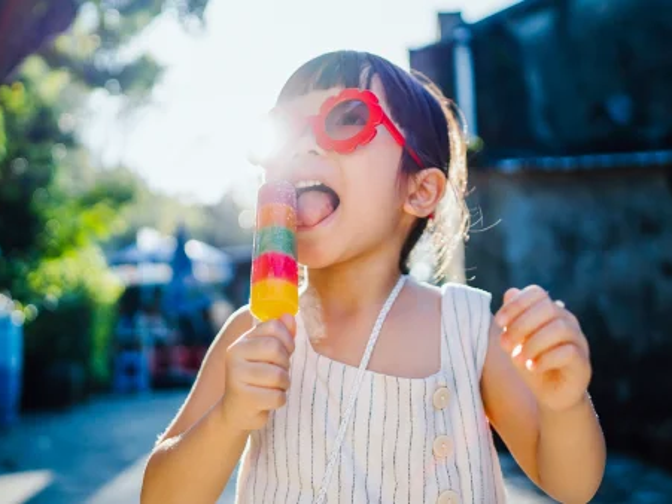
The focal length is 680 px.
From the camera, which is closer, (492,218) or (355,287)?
(355,287)

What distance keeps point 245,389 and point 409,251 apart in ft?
2.87

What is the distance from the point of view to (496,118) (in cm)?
719

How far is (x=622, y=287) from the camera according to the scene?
265 inches

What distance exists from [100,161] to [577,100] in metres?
29.2

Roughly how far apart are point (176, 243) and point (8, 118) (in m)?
3.99

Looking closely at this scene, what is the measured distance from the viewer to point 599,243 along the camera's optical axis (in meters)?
6.76

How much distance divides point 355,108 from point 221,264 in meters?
20.9

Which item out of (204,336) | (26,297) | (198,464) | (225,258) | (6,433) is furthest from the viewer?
(225,258)

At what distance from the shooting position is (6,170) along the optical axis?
1113 centimetres

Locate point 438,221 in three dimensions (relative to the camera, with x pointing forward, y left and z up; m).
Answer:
(2.15, -0.33, 0.10)

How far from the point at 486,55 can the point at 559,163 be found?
1.47 meters

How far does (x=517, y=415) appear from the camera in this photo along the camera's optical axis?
1.60m

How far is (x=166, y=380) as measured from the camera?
13.7 metres

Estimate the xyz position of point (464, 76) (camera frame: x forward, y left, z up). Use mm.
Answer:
(7174, -1358, 1854)

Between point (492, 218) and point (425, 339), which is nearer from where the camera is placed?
point (425, 339)

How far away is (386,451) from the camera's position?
151 centimetres

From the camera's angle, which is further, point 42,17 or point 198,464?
point 42,17

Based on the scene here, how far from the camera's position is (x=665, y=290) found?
6765mm

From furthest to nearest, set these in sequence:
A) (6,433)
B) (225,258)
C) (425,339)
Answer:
(225,258)
(6,433)
(425,339)

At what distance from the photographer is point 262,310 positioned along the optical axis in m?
1.35

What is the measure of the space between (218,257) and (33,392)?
12.1 metres

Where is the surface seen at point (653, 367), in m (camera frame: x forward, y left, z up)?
(6.71, -3.16, -1.15)
